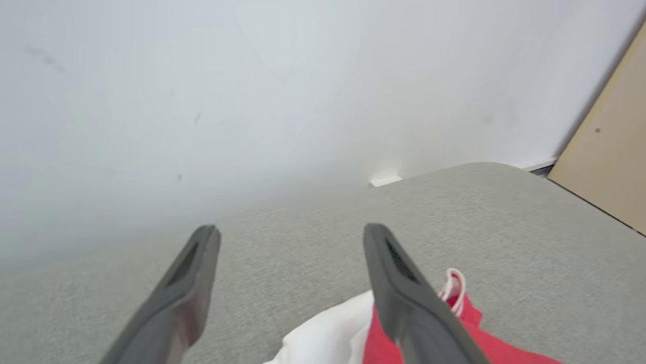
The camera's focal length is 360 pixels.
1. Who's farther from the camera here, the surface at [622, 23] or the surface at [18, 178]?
surface at [622, 23]
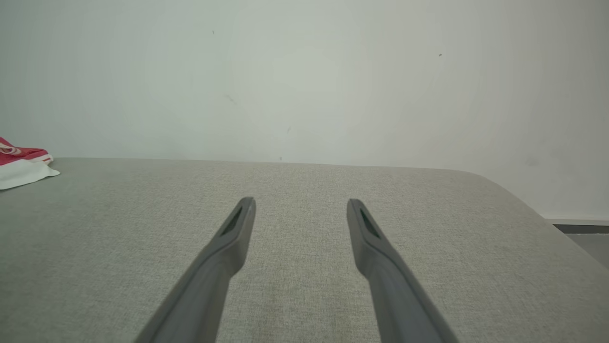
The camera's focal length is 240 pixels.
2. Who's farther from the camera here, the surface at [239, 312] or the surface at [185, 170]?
surface at [185, 170]
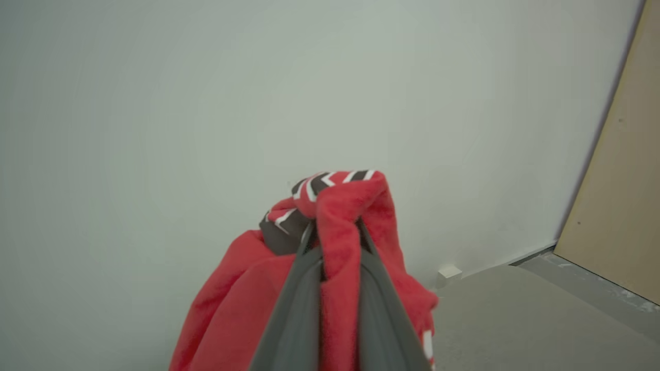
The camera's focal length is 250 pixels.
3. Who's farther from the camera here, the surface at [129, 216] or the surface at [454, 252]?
surface at [454, 252]
